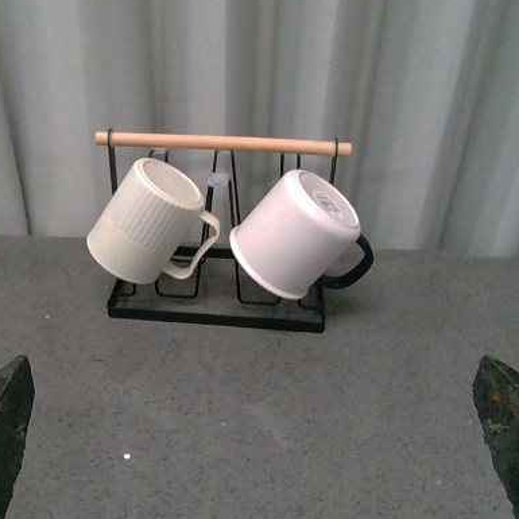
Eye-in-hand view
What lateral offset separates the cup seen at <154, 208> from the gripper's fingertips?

Left: 0.048 m.

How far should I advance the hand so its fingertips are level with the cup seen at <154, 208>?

0.351 m.

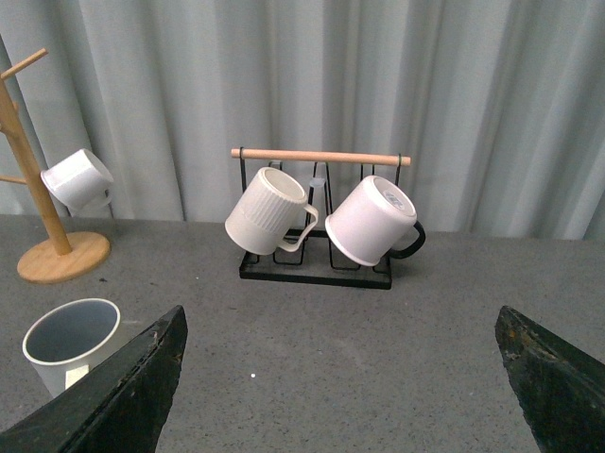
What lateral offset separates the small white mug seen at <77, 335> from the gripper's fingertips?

Left: 0.234 m.

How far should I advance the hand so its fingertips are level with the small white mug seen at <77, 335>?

0.193 m.

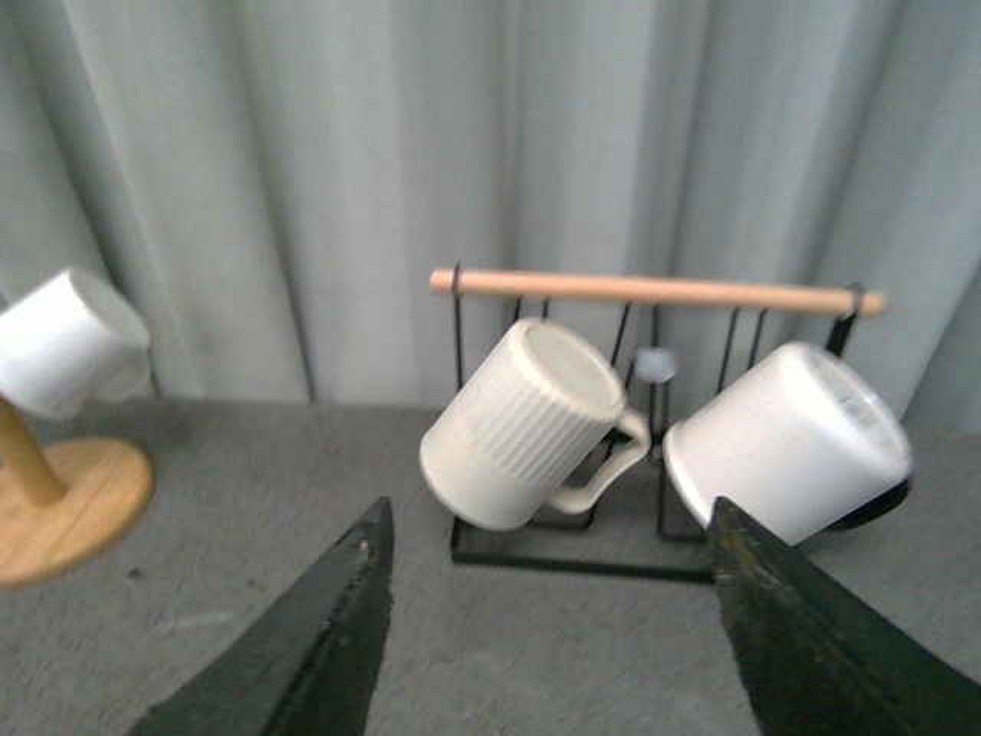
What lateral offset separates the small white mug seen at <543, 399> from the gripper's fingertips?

Right: 0.016 m.

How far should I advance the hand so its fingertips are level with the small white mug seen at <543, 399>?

0.174 m.

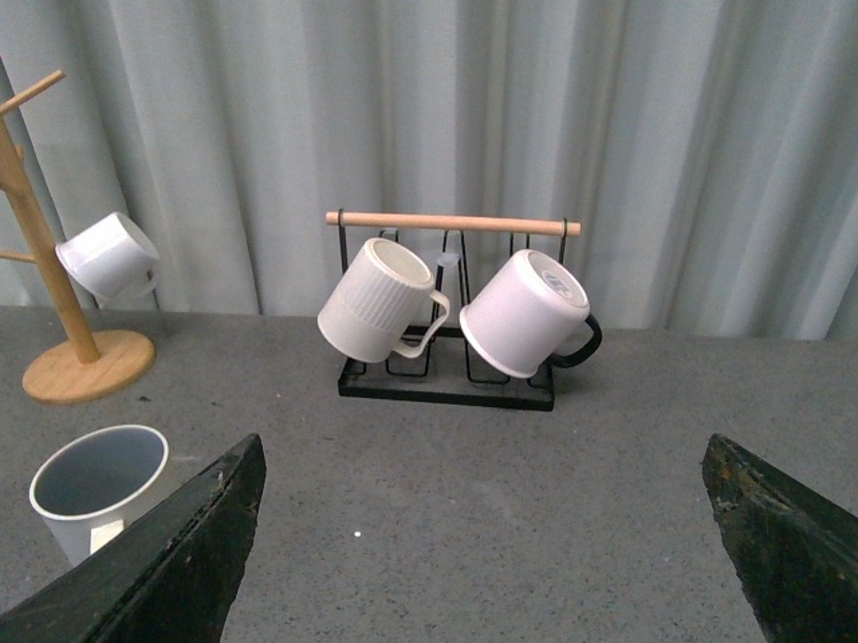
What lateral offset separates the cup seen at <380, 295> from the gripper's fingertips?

Left: 0.054 m.

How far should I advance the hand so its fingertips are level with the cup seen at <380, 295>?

0.351 m.

